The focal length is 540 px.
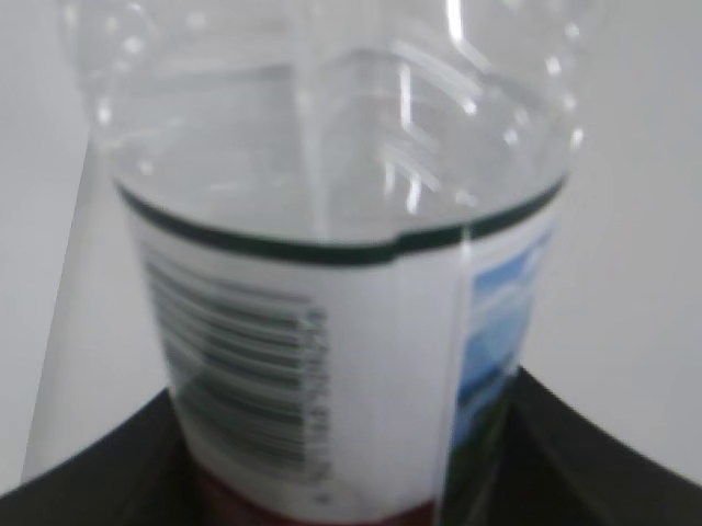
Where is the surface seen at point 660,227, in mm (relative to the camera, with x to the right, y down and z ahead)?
(142, -7, 251)

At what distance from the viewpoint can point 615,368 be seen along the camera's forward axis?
248mm

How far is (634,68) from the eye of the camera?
0.874ft

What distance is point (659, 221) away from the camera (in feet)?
0.83

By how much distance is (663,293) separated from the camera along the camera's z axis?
0.807 feet

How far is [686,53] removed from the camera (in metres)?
0.26

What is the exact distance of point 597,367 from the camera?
24.9cm

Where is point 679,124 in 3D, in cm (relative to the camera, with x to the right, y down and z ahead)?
(15.4, -5.6, 25.7)

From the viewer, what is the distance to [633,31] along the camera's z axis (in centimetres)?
27.1

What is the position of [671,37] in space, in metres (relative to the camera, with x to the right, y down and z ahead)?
(0.156, -0.101, 0.266)

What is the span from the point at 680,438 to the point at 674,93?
15.9cm

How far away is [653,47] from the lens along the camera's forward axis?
0.27 m

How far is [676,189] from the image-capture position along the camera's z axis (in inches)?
9.93
